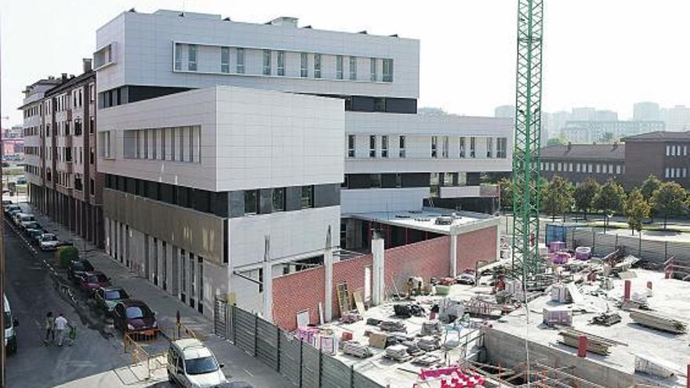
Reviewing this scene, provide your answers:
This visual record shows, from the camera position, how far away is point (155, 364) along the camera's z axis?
26.6 meters

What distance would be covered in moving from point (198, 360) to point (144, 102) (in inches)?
864

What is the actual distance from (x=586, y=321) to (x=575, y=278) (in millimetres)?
12835

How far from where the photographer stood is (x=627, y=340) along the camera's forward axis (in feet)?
98.1

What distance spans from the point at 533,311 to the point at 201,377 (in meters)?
19.2

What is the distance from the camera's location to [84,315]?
34.2 meters

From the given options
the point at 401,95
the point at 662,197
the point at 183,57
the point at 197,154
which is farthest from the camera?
the point at 662,197

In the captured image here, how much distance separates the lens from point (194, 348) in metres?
24.0

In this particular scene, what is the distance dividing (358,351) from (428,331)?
4603mm

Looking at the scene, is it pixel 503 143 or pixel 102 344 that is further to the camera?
pixel 503 143

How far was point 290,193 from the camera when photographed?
36.0 metres

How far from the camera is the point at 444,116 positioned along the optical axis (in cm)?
5856

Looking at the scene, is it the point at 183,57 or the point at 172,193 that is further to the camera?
the point at 183,57

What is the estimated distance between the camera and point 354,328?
32656mm

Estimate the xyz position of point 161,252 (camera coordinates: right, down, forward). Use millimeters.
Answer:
(-10435, 3337, 40000)

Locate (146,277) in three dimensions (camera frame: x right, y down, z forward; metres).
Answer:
(-12.00, 5.07, 42.56)

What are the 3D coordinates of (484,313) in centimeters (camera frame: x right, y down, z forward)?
(706, 605, 3553)

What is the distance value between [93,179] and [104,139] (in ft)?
20.5

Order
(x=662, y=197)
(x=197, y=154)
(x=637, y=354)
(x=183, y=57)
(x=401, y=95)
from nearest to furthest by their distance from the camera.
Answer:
(x=637, y=354), (x=197, y=154), (x=183, y=57), (x=401, y=95), (x=662, y=197)

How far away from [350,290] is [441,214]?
22440 millimetres

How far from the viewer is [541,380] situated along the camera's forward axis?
26.7 metres

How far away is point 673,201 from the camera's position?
76750 mm

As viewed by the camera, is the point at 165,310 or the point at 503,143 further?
the point at 503,143
